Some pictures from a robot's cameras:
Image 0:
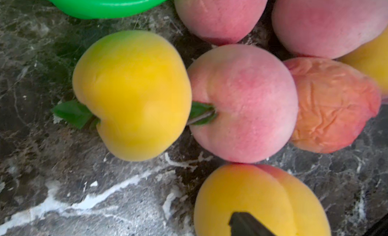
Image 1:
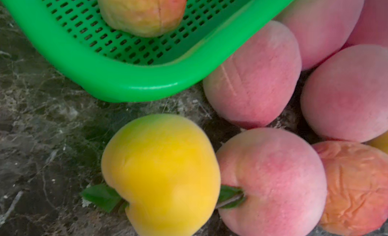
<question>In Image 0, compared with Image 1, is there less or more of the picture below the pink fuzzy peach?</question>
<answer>more</answer>
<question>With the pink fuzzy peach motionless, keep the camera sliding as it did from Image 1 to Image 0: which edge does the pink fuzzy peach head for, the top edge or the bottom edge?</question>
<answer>the top edge</answer>
